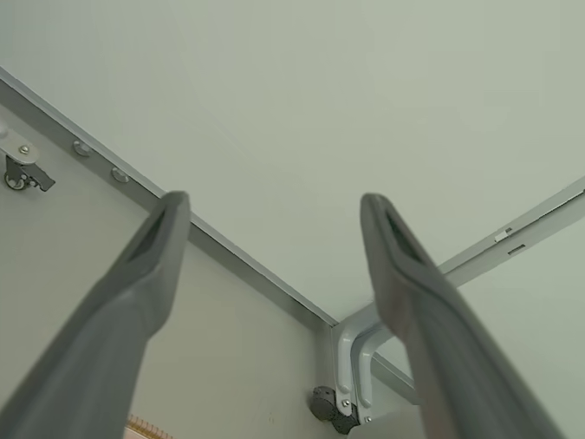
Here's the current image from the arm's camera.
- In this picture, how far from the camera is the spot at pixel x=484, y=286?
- 92.7 cm.
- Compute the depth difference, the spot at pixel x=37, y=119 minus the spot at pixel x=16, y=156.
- 16.1 cm.
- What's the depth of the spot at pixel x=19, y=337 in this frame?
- 53.9 cm.
